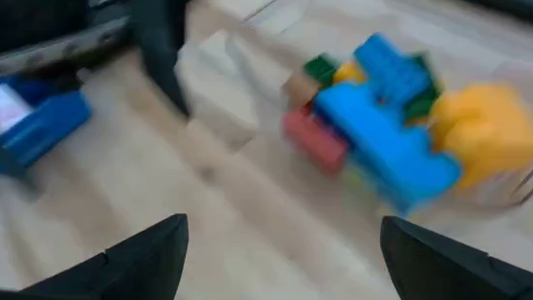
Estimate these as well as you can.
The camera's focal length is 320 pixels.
Distance from the jaw tips to the yellow plastic toy at <485, 129> along the approach axis, in centimetres? Leave out the unit.
Answer:
14
With depth held fixed, what translation aligns the gripper with the yellow plastic toy at <485, 129>, in centimetres? Leave out the unit. Use signs: + is left and up.
Answer:
[-17, +0]
